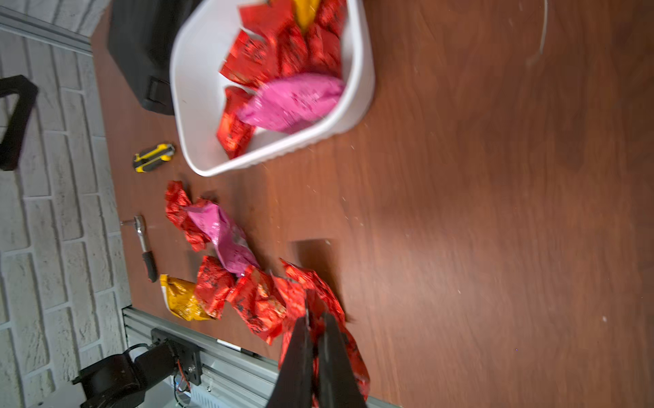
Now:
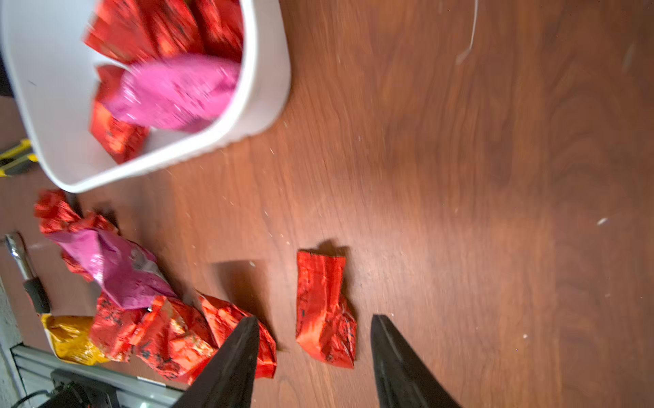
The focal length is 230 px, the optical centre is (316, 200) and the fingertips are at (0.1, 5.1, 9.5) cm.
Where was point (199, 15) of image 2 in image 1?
[309, 46]
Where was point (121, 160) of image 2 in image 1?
[233, 155]
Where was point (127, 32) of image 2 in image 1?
[250, 62]
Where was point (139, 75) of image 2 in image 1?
[267, 89]
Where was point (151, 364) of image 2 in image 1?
[243, 317]
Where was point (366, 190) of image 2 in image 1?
[437, 178]
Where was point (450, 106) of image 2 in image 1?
[520, 104]
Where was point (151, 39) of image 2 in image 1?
[278, 65]
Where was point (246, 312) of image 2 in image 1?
[323, 281]
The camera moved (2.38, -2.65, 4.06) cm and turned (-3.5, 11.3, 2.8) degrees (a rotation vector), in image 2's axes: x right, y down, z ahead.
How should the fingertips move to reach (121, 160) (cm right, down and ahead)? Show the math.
In image 1: (233, 155)
Lens distortion: small
With the camera's turn undone = (233, 155) rotated by (3.5, -11.3, -2.8) degrees = (172, 141)
Disparity in x = 172 - 121 = 51 px
Pixels from centre = 172 - 316 = -144 px
Depth = (focal length × move right - pixels from centre × move ahead) / disparity = (230 × 2.38 - (-144) × 4.06) / 51 = (547.4 - (-584.64)) / 51 = 1132.04 / 51 = 22.2 cm
Right of the camera ≈ -18.9 cm
Down from the camera ≈ -3.7 cm
Offset = (right, down, depth) - fingertips = (-18.9, -3.7, 22.2) - (0.1, 5.1, 9.5) = (-19.0, -8.8, 12.7) cm
Is that point where the fingertips would close? no
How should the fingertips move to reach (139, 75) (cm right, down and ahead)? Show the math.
In image 1: (267, 89)
Lens distortion: small
With the camera's turn undone = (267, 89) rotated by (3.5, -11.3, -2.8) degrees = (208, 67)
Disparity in x = 208 - 139 = 69 px
Pixels from centre = 208 - 316 = -108 px
Depth = (focal length × move right - pixels from centre × move ahead) / disparity = (230 × 2.38 - (-108) × 4.06) / 69 = (547.4 - (-438.48)) / 69 = 985.88 / 69 = 14.3 cm
Right of the camera ≈ -11.1 cm
Down from the camera ≈ -7.3 cm
Offset = (right, down, depth) - fingertips = (-11.1, -7.3, 14.3) - (0.1, 5.1, 9.5) = (-11.2, -12.4, 4.8) cm
Is that point where the fingertips would close? no
